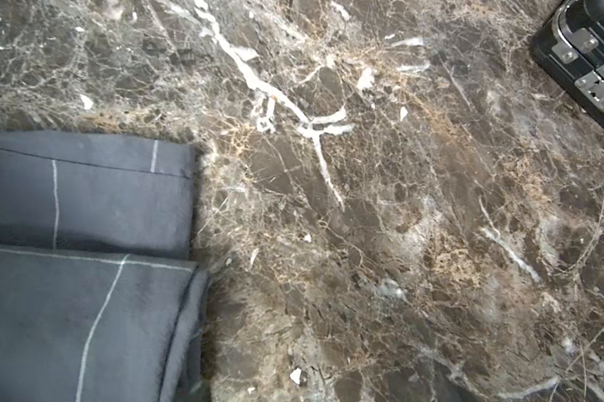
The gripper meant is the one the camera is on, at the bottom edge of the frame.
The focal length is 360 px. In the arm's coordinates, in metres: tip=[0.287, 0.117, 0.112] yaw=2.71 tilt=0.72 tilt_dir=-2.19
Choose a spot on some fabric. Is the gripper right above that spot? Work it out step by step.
Fabric: at (6, 353)
Where the gripper would land: (290, 342)
Offset right in the image ≈ -0.127 m
Offset up in the image ≈ 0.000 m
Image right, in the arm's axes = (cos(yaw), sin(yaw)) = (cos(2.71), sin(2.71)) = (-0.908, 0.418)
Image up, in the arm's axes = (-sin(yaw), cos(yaw)) = (-0.418, -0.908)
Move = offset right * image right + offset up * image up = -0.127 * (-0.908, 0.418) + 0.000 * (-0.418, -0.908) = (0.115, -0.053) m
Goal = tip + move = (0.287, 0.117) + (0.115, -0.053) = (0.402, 0.064) m
Distance to move = sqrt(0.115^2 + (-0.053)^2) = 0.127 m
Lined up (within 0.02 m)? 0.127 >= 0.02, so no
